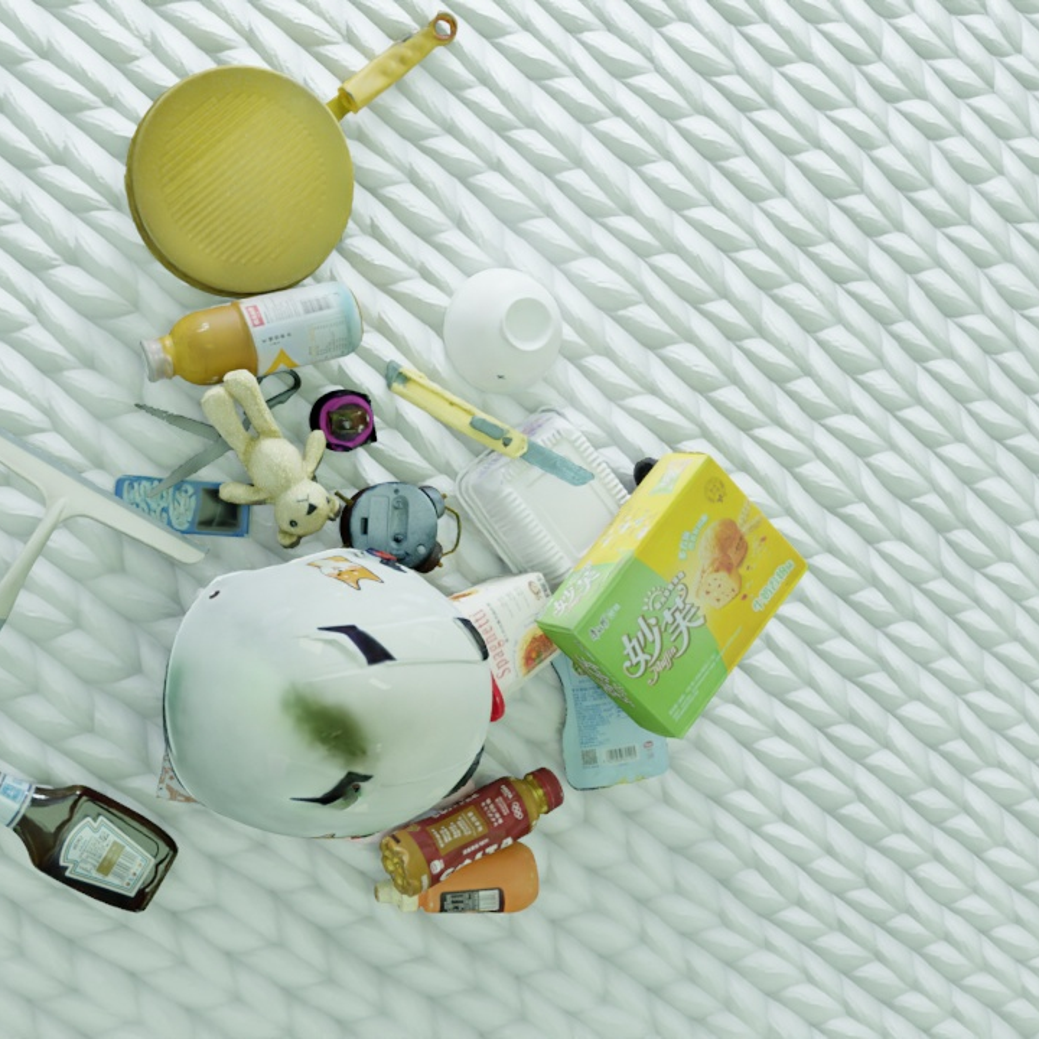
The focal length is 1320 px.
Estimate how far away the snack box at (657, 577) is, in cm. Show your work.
Edge pixels: (747, 496), (598, 687)
Physical span: about 21.6 cm
Apparent span = sqrt((747 - 598)^2 + (687 - 496)^2) = 242 px
Distance = focal length * physical span / apparent span = 1320 * 21.6 / 242 = 117.8 cm
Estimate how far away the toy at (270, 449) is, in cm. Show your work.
Edge pixels: (201, 399), (338, 514)
Physical span: about 15.2 cm
Apparent span = sqrt((338 - 201)^2 + (514 - 399)^2) = 179 px
Distance = focal length * physical span / apparent span = 1320 * 15.2 / 179 = 112.1 cm
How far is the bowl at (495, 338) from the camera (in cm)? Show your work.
Edge pixels: (502, 268), (502, 393)
Physical span: about 11.5 cm
Apparent span = 393 - 268 = 125 px
Distance = focal length * physical span / apparent span = 1320 * 11.5 / 125 = 121.4 cm
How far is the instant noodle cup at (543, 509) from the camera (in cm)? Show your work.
Edge pixels: (481, 454), (573, 568)
Physical span: about 13.5 cm
Apparent span = sqrt((573 - 481)^2 + (568 - 454)^2) = 146 px
Distance = focal length * physical span / apparent span = 1320 * 13.5 / 146 = 122.1 cm
